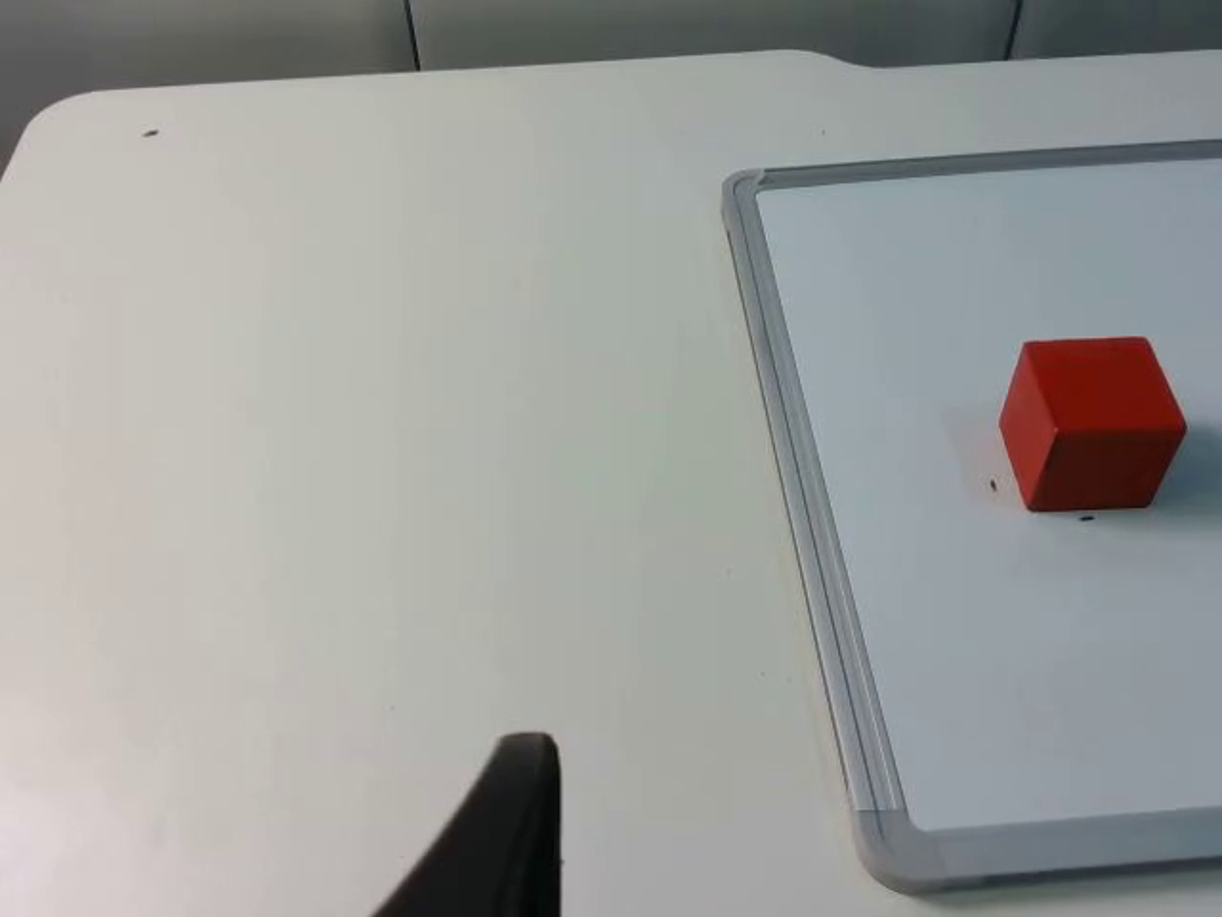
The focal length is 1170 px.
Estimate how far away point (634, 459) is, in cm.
51.2
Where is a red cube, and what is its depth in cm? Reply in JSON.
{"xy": [1091, 423], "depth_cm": 44.1}
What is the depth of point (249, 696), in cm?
43.9
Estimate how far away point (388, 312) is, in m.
0.580
